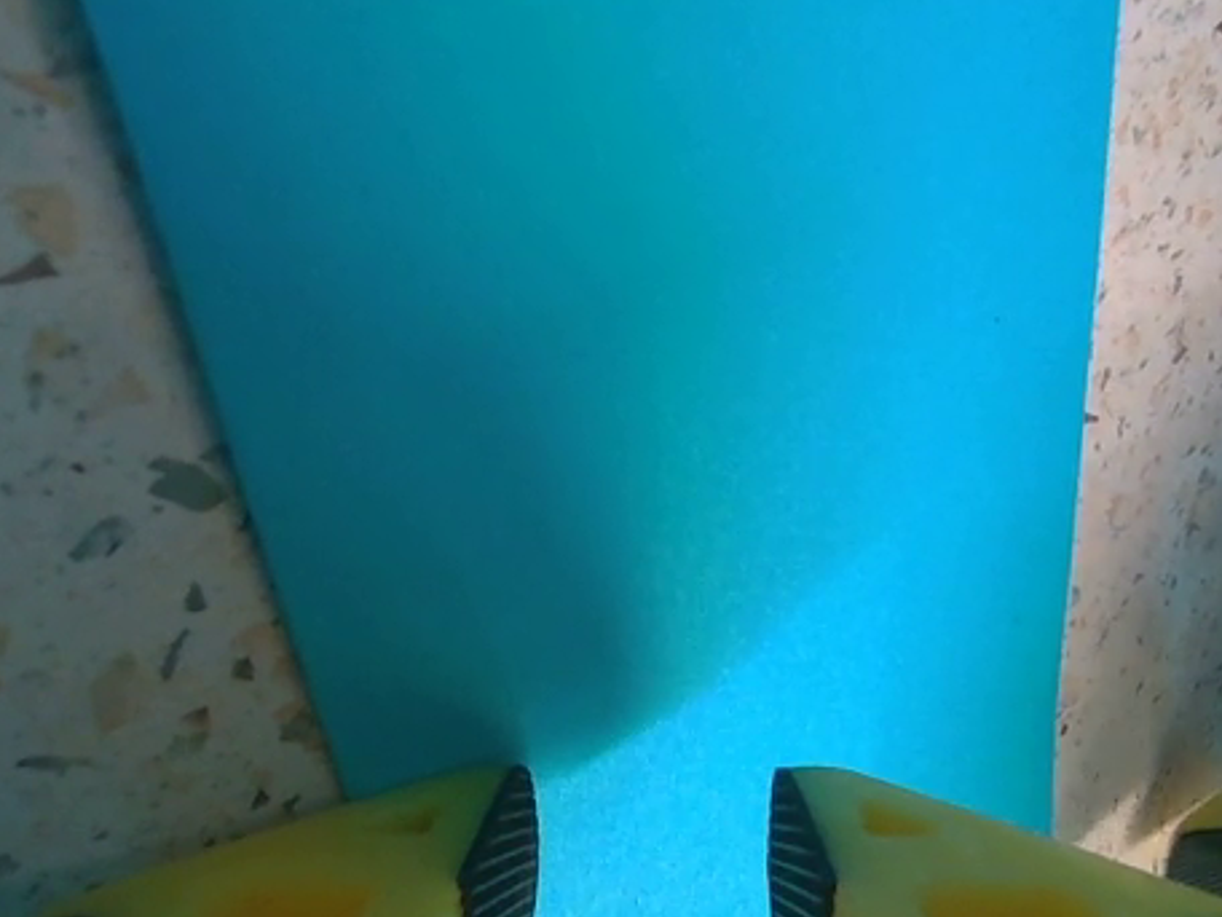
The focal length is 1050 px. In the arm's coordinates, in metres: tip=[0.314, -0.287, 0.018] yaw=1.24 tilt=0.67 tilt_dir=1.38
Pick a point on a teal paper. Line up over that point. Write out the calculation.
Teal paper: at (623, 154)
Going straight down, the gripper lands at: (598, 772)
Offset right in the image ~ 0.004 m
Offset up in the image ~ 0.057 m
Image right, in the arm's axes = (cos(yaw), sin(yaw)) = (cos(1.24), sin(1.24)) = (0.325, 0.946)
Image up, in the arm's axes = (-sin(yaw), cos(yaw)) = (-0.946, 0.325)
Move = offset right * image right + offset up * image up = 0.004 * (0.325, 0.946) + 0.057 * (-0.946, 0.325) = (-0.053, 0.022) m
New position = tip + move = (0.314, -0.287) + (-0.053, 0.022) = (0.261, -0.265) m
Distance to move = sqrt((-0.053)**2 + 0.022**2) = 0.057 m
Already lined up (within 0.02 m)? 0.057 >= 0.02, so no
